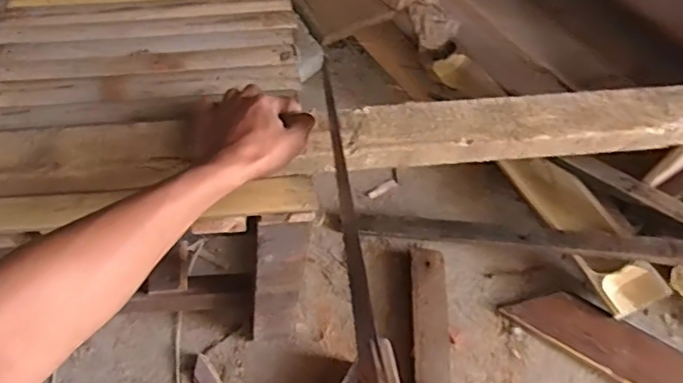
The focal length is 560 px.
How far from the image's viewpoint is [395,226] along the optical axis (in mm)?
1001

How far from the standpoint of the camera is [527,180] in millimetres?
1103

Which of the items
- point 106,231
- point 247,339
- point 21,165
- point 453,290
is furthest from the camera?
point 453,290

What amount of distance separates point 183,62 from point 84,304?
1.265 feet

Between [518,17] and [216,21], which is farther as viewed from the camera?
[518,17]

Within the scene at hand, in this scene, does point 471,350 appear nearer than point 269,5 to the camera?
No

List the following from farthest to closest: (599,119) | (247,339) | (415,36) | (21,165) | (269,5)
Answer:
(415,36) → (247,339) → (269,5) → (599,119) → (21,165)

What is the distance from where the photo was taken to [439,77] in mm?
1174

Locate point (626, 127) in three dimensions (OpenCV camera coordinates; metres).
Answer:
(0.287, -0.069, 0.641)

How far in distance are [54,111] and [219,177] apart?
0.853ft

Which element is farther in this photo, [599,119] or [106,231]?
[599,119]

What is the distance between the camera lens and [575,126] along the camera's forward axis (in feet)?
2.065

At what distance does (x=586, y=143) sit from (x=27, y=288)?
0.559m

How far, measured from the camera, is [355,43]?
124.9cm

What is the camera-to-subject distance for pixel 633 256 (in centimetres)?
96.8

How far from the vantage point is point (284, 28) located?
705 millimetres

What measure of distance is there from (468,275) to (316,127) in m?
0.517

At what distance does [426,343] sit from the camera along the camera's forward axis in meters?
0.887

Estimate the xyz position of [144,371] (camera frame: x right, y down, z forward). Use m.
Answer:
(-0.303, 0.275, 0.832)

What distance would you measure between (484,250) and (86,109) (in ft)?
2.273

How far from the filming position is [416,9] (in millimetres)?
1241

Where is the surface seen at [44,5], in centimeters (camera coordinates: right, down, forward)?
(-38.2, -24.0, 65.3)

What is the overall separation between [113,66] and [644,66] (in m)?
1.064
